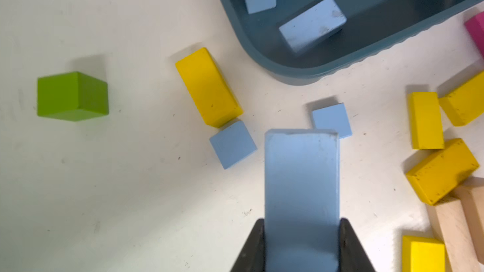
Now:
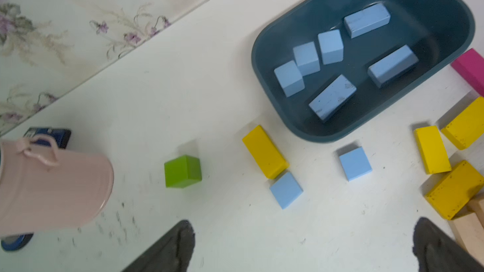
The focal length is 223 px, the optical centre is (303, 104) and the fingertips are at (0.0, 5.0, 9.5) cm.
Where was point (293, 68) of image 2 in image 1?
out of view
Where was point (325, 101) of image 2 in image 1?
[302, 28]
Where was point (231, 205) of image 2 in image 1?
[151, 154]
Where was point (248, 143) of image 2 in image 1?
[185, 73]
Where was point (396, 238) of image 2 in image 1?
[366, 218]
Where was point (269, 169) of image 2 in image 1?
[212, 113]
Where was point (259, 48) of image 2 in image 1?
out of view
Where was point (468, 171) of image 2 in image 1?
[462, 152]
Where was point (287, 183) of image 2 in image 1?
[236, 136]
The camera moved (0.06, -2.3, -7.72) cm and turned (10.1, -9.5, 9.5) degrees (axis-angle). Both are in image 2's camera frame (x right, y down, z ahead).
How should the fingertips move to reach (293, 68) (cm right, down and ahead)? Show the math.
Match in image 1: out of view, so can't triangulate
Depth ≈ 29.7 cm
Right of the camera ≈ -1.4 cm
Down from the camera ≈ -4.5 cm
Offset = (right, down, depth) - fingertips = (-1.4, -4.5, 29.7) - (0.0, 5.0, 9.5) = (-1.4, -9.5, 20.2) cm
If I closed now, would that point be between the fingertips? no
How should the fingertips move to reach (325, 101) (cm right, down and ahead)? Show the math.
Match in image 1: (302, 28)
Lens distortion: small, but non-square pixels can throw off triangulation
Depth ≈ 29.0 cm
Right of the camera = (x - centre x) * depth / focal length = (325 - 303) * 29.0 / 223 = 2.9 cm
Down from the camera = (y - centre y) * depth / focal length = (101 - 104) * 29.0 / 223 = -0.4 cm
Offset = (right, down, depth) - fingertips = (2.9, -0.4, 29.0) - (0.0, 5.0, 9.5) = (2.9, -5.4, 19.5) cm
If I closed now, would that point be between the fingertips? no
